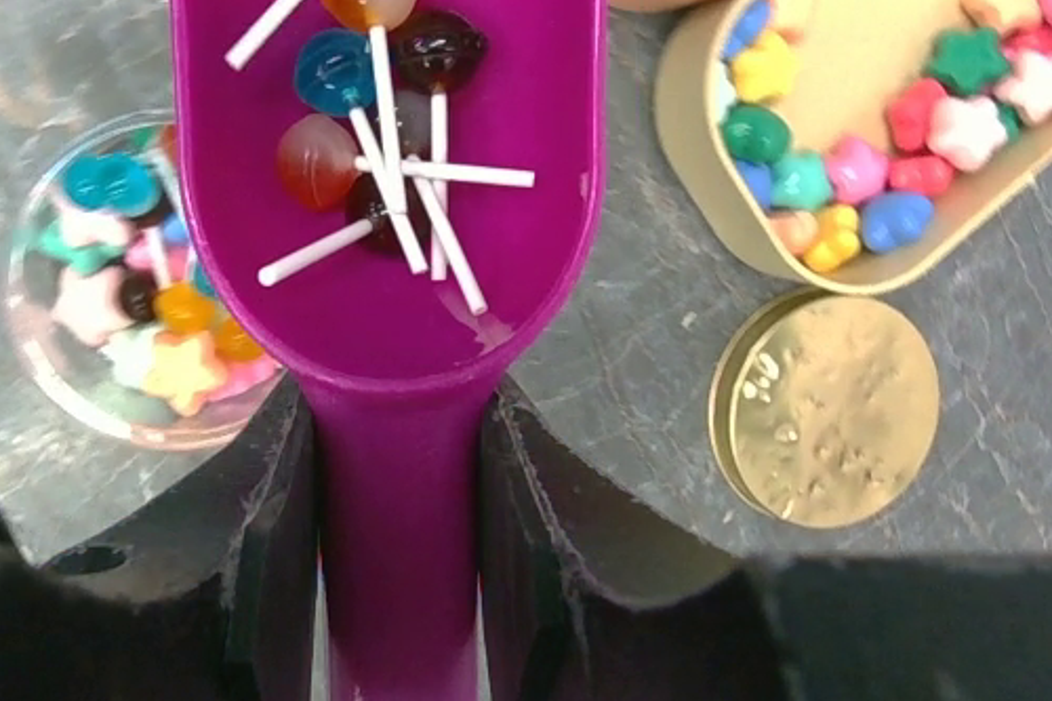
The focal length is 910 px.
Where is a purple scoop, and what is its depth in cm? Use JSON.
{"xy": [381, 344], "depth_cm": 12.7}
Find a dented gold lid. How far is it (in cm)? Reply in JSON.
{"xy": [821, 396], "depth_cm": 30.6}
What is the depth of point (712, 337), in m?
0.310
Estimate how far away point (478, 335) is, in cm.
12.8
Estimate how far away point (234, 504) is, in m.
0.089
